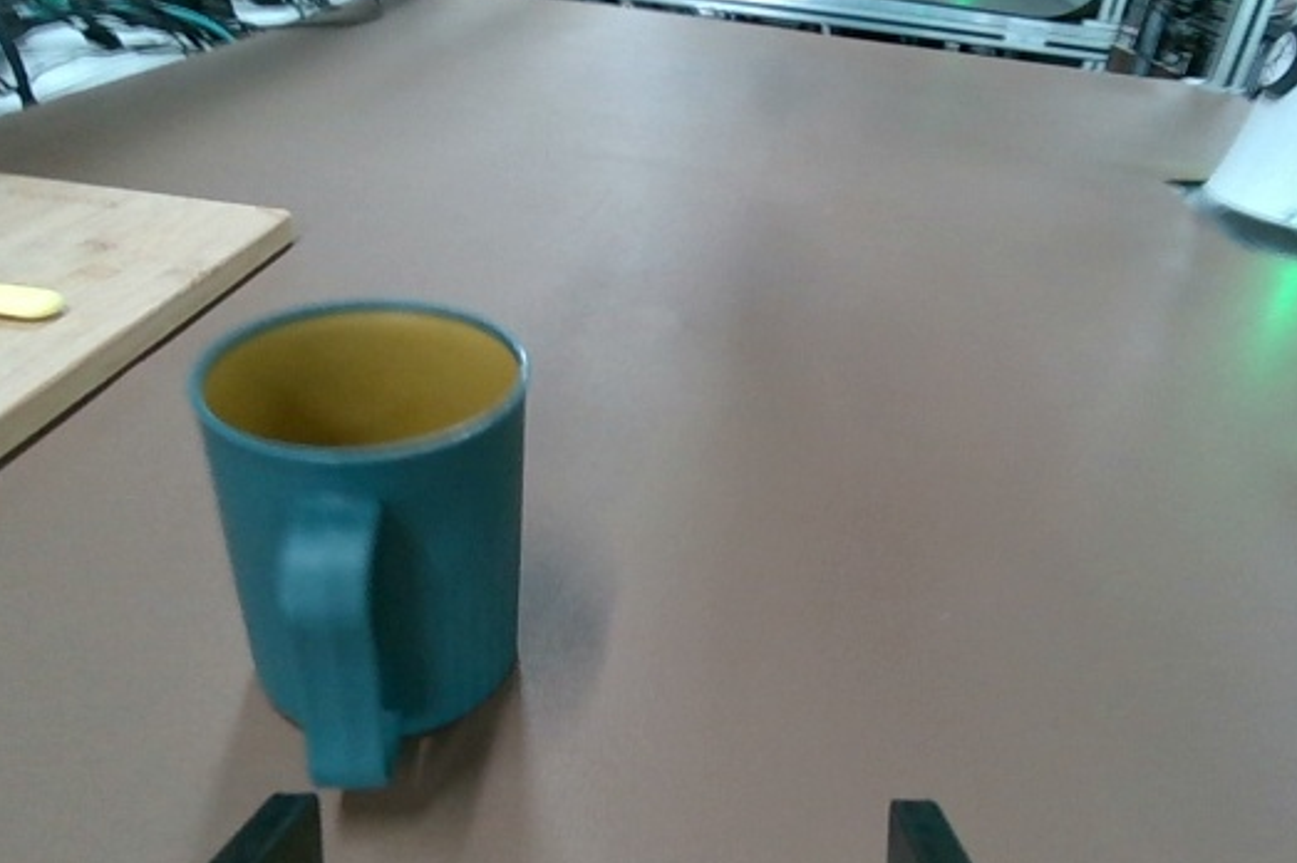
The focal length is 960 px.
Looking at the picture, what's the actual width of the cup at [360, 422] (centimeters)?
It's about 7.1 cm across.

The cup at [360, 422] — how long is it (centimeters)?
About 12.1 cm, I think.

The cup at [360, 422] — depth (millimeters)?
Depth: 282 mm.

